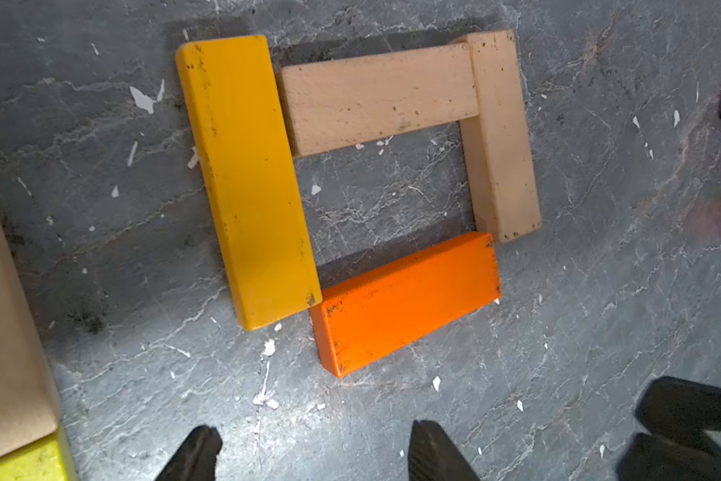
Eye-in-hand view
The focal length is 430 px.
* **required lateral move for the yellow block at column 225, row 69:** left
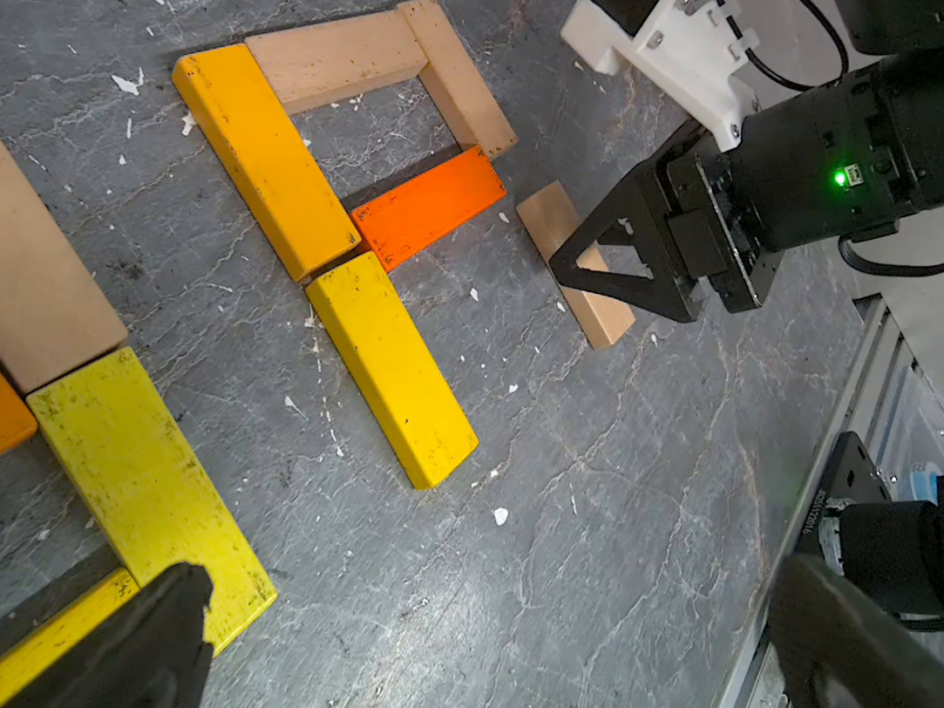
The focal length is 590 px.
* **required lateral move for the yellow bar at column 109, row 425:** left
